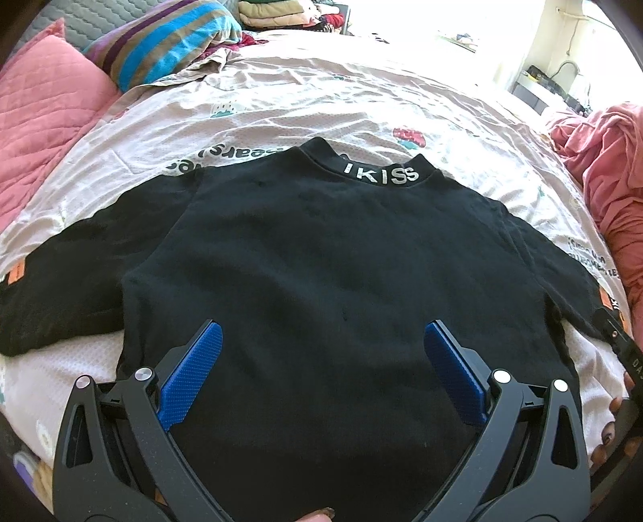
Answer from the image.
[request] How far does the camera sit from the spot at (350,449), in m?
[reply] Close to 0.101 m.
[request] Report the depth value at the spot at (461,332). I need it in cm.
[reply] Maybe 16.6 cm.
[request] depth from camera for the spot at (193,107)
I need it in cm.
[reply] The spot at (193,107) sits about 31.3 cm away.
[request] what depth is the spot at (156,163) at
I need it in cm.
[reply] Maybe 24.5 cm.
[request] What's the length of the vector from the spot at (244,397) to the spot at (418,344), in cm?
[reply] They're about 11.9 cm apart.
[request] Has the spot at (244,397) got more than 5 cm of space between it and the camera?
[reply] Yes
